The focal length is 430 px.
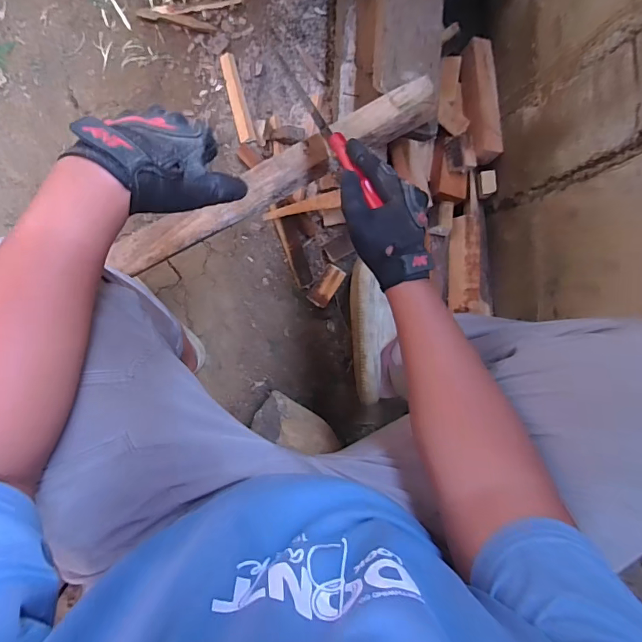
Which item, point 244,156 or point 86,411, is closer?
point 86,411

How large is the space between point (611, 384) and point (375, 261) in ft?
0.80

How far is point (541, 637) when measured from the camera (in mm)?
272

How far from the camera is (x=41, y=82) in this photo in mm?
787

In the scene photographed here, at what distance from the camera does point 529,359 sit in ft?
1.60

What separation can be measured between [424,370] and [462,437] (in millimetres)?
72

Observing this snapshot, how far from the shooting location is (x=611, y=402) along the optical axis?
41.9 centimetres

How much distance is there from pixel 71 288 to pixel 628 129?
0.64 m

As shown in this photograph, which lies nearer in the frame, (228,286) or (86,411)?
(86,411)

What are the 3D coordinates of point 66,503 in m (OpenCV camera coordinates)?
(-0.222, 0.157, 0.348)

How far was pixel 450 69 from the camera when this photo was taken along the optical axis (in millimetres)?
846

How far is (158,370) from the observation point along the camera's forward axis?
0.41 m

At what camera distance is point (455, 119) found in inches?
32.62

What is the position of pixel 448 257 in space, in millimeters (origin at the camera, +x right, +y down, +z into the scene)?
(231, -123, 832)

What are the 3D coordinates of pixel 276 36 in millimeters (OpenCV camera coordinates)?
(-98, -580, 839)

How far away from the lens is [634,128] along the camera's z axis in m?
0.55

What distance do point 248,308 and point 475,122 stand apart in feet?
1.83

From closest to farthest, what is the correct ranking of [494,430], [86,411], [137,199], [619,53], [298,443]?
[137,199] → [86,411] → [494,430] → [619,53] → [298,443]

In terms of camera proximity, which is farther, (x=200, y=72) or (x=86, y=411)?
(x=200, y=72)

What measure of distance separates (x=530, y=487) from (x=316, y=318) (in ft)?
1.80

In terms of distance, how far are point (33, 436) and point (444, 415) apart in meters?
0.35

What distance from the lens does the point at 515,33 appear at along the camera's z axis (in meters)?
0.77

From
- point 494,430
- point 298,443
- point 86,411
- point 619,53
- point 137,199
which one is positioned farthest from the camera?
point 298,443
